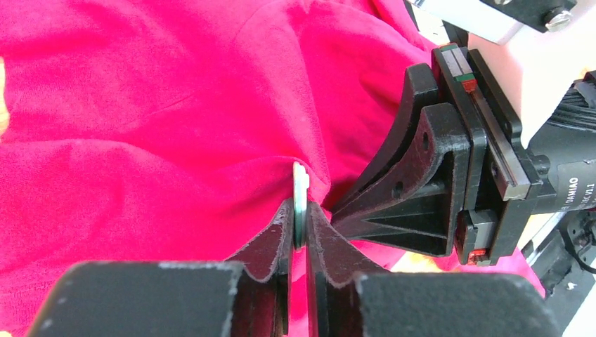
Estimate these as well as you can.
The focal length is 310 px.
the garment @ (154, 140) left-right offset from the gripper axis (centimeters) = left 8.4
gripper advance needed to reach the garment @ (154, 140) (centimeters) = 4.2
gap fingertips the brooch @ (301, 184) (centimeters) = 1.4
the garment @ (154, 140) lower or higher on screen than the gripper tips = higher
